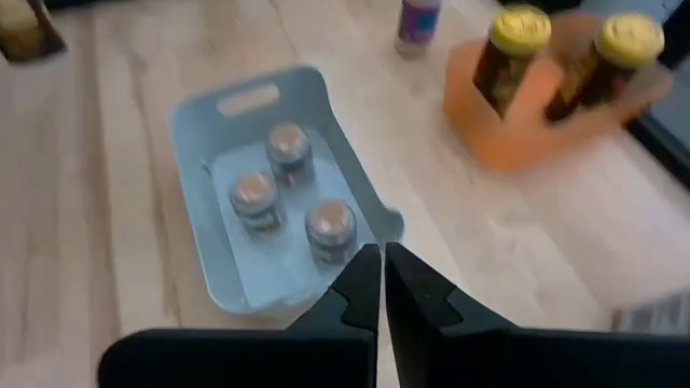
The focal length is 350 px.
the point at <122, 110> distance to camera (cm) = 39
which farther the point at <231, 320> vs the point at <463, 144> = point at <463, 144>
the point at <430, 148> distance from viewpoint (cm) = 37
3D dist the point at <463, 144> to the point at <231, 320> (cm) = 28
